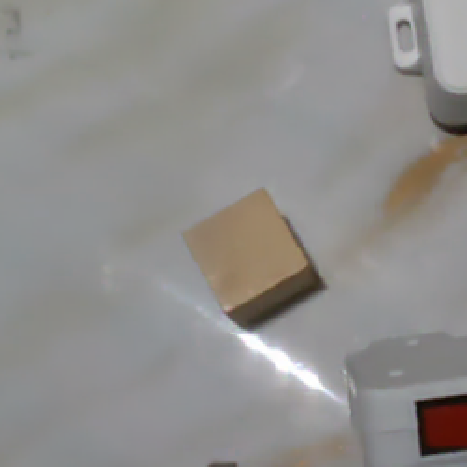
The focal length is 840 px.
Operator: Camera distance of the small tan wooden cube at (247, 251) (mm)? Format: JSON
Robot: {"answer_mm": 257}
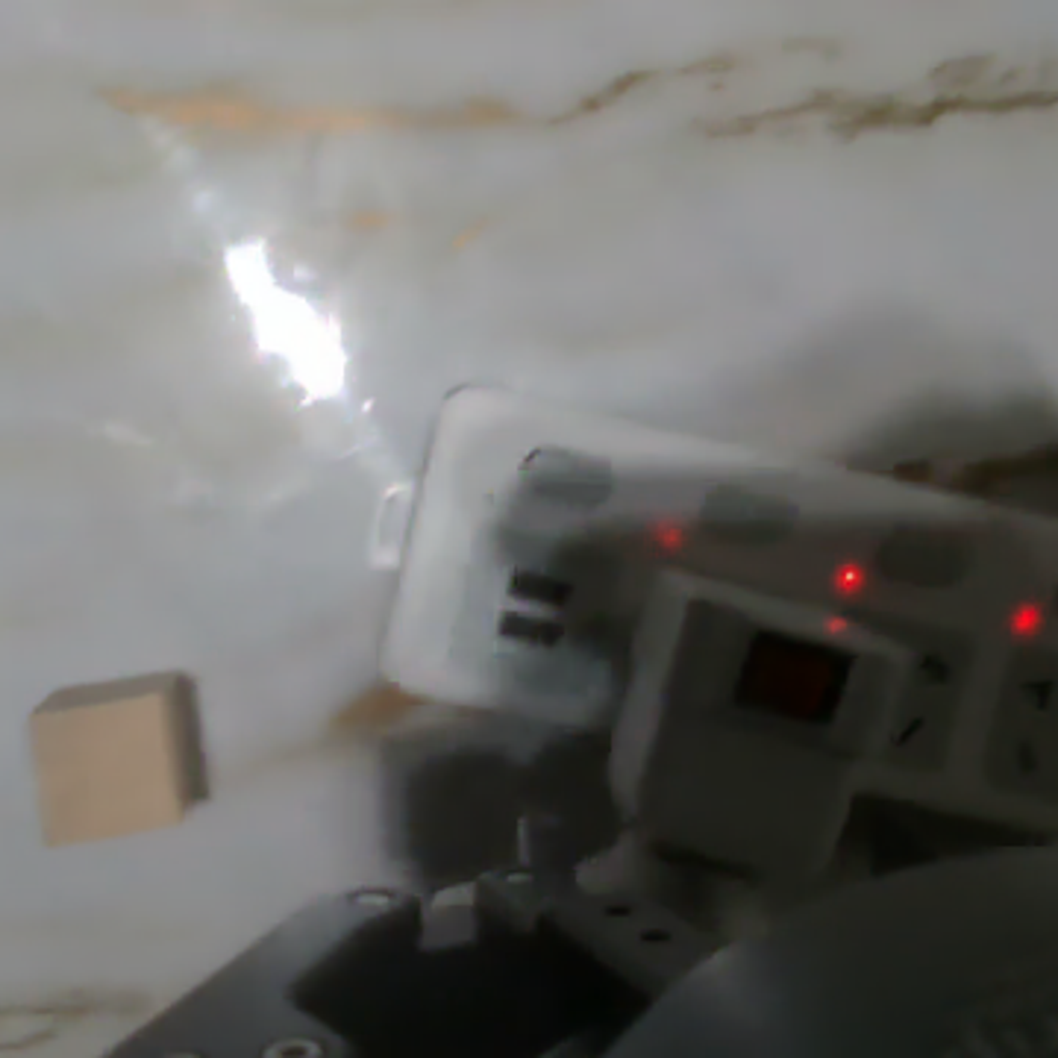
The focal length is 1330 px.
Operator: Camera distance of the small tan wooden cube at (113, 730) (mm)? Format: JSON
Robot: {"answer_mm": 294}
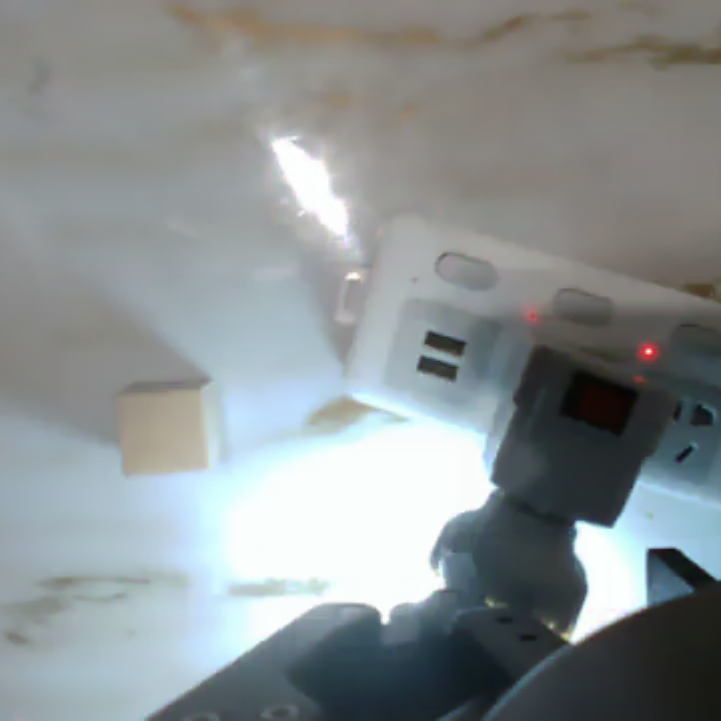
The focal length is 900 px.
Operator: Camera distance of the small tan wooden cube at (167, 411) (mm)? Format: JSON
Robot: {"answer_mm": 349}
